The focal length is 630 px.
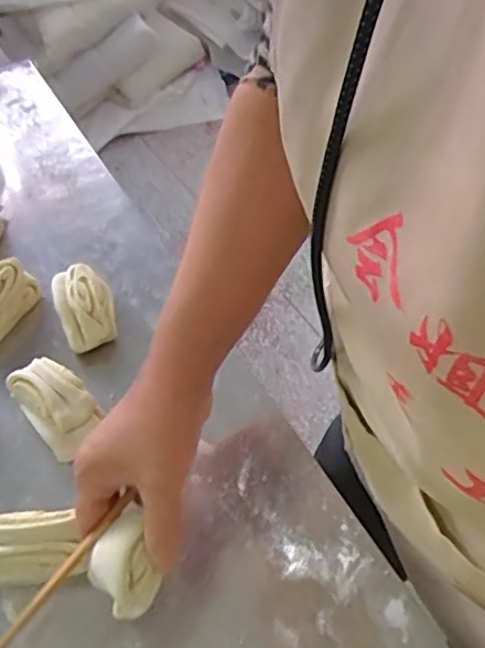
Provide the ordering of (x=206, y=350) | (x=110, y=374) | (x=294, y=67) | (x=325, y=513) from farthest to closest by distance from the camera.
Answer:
(x=110, y=374) > (x=325, y=513) > (x=206, y=350) > (x=294, y=67)

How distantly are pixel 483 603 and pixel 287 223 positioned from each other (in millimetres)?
257

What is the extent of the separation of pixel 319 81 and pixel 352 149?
0.030m

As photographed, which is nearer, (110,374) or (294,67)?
(294,67)

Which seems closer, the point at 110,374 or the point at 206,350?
the point at 206,350

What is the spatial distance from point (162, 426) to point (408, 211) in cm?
23.9

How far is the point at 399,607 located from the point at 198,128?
1.868m

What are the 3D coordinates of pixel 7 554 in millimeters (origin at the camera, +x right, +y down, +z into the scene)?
(-172, 167, 460)

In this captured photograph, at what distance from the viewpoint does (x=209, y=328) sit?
0.414 metres

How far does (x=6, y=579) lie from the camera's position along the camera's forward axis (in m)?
0.469

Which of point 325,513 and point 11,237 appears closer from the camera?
point 325,513

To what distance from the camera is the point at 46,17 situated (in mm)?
1933

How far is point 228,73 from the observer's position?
2.208 meters

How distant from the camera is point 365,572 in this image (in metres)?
0.498

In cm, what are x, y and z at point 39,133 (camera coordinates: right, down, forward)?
(-27.7, -25.9, 82.8)

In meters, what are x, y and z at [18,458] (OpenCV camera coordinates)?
(-0.196, 0.116, 0.545)

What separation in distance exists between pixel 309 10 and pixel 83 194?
1.908 feet

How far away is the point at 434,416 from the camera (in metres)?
0.234

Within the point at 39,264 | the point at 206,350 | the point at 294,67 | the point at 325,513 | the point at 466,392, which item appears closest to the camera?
the point at 466,392

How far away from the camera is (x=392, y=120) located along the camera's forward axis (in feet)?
0.672

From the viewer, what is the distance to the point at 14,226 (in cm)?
71.0

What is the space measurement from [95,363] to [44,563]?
0.199 metres

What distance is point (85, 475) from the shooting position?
1.342 feet
